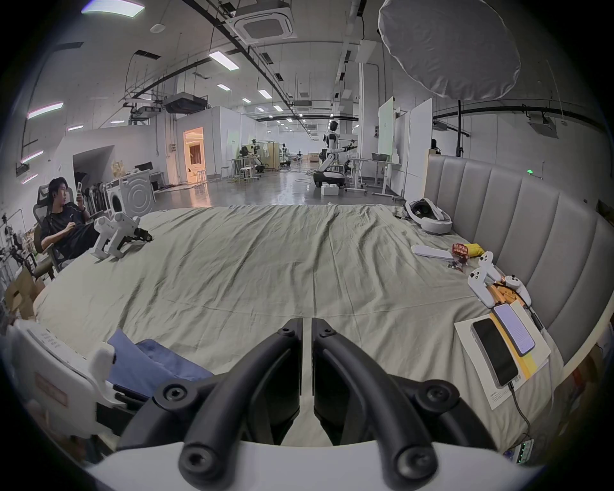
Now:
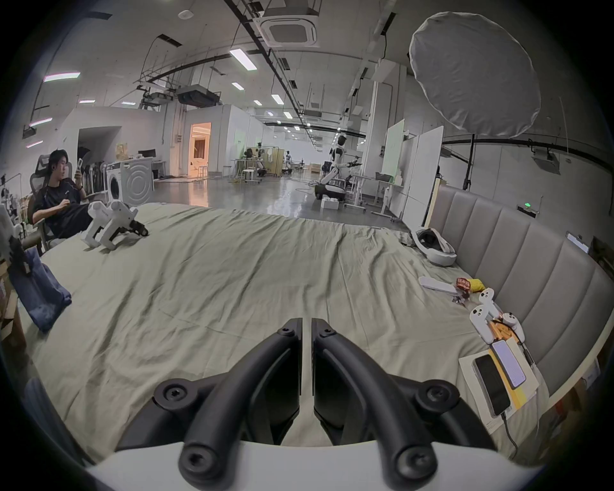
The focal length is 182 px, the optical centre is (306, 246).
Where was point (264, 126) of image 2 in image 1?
[257, 123]
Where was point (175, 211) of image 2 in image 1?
[176, 215]
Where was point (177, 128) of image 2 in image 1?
[169, 137]
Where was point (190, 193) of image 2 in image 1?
[192, 198]
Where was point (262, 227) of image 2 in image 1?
[256, 217]
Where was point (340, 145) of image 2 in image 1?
[332, 130]
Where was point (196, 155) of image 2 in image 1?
[193, 161]
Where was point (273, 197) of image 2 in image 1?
[274, 191]
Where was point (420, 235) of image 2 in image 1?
[413, 207]
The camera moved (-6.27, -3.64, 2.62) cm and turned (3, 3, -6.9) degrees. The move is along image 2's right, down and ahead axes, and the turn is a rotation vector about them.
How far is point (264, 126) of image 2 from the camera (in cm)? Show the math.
Same point in image 1: (257, 123)
Lens distortion: too large to triangulate
Depth ≈ 613.9 cm
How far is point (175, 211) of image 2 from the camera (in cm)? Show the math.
Same point in image 1: (176, 215)
Lens distortion: too large to triangulate
Depth ≈ 84.9 cm
